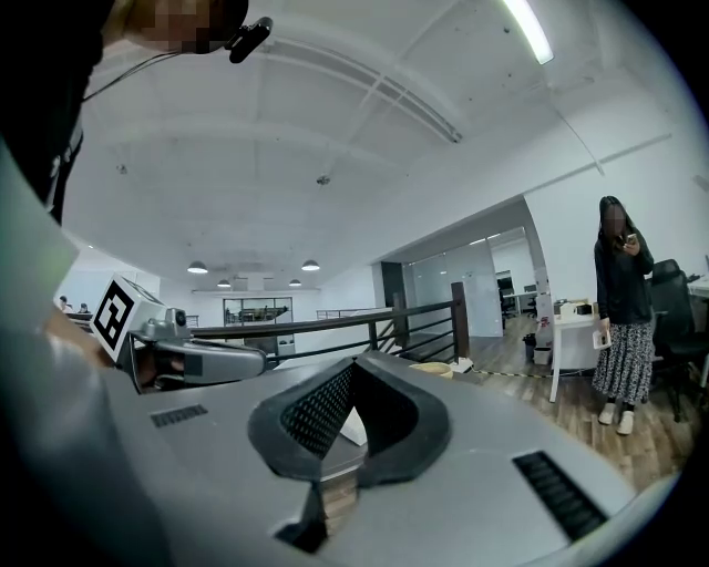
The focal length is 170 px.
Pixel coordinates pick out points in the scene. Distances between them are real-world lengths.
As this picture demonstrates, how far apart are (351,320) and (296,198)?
343.9 centimetres

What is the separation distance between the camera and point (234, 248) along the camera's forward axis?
5444mm

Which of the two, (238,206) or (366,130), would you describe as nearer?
(366,130)

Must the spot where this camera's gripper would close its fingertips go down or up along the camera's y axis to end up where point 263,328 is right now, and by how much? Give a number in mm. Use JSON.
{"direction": "down", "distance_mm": 285}

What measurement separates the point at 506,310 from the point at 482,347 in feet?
12.181

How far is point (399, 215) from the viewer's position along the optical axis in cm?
326.4

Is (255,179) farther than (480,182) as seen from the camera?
Yes

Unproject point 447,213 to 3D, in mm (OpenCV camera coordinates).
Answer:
(1424, -1034, 2357)

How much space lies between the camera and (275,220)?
4.345 m

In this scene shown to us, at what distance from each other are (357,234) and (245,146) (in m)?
3.356

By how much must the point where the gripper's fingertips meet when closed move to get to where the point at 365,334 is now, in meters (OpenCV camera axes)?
(0.174, 1.023, 3.014)

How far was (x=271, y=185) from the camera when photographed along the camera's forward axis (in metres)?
3.054

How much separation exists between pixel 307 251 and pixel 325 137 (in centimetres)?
500.6

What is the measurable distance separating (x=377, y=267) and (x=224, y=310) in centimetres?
694.4

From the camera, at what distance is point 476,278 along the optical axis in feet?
12.163

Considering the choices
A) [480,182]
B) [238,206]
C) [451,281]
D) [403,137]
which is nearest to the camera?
[480,182]

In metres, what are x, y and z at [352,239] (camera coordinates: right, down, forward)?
(-0.103, -1.163, 4.899)

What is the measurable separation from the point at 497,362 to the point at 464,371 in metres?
0.693

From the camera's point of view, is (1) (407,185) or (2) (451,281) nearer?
(1) (407,185)

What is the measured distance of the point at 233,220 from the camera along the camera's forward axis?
3922 mm

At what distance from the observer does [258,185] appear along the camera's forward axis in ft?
9.739

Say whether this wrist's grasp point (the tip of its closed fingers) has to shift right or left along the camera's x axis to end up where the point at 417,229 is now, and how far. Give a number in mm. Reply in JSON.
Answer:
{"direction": "right", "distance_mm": 1118}

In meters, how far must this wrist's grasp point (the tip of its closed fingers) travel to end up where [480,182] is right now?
2.809

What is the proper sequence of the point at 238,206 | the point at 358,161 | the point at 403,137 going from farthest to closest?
the point at 238,206 → the point at 358,161 → the point at 403,137

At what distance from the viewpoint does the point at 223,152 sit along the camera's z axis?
6.484 ft

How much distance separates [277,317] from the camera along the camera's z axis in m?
7.022

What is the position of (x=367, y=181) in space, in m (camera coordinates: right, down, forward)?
(0.231, -2.076, 3.264)
